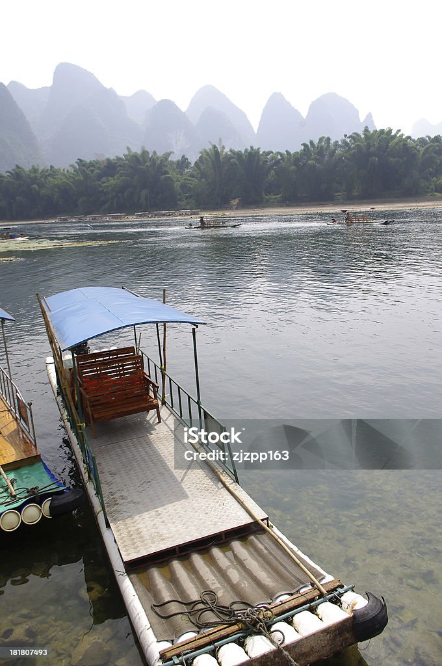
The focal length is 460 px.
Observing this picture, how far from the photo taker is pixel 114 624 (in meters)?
7.13

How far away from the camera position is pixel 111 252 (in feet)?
190

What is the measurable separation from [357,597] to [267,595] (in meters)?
1.18

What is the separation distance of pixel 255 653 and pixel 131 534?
2910 millimetres

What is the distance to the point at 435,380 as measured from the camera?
1585cm

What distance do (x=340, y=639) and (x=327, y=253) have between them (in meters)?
45.9

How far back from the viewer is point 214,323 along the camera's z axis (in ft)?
81.5

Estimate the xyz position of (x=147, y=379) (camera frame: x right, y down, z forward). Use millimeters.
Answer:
(-1826, 1160, 11570)

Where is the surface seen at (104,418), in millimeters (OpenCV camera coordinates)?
(-2636, 1942, 10531)

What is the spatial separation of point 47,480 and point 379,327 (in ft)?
57.8

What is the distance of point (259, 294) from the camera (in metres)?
31.7

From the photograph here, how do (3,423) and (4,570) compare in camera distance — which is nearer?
(4,570)

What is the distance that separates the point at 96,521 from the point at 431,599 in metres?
5.88

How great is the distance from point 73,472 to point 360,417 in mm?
8130

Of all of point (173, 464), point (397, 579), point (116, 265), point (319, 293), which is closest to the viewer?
point (397, 579)

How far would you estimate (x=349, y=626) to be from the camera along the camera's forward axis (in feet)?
18.9

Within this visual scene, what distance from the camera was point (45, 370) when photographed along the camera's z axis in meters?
18.9

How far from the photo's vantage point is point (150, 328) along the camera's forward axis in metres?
24.3

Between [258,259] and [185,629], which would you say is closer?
[185,629]

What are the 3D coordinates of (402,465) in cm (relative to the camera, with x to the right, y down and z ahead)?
(442, 323, 1133)

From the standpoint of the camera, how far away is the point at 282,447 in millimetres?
12539

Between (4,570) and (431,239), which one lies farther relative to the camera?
(431,239)

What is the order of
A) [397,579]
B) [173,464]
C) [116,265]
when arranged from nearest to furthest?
[397,579]
[173,464]
[116,265]
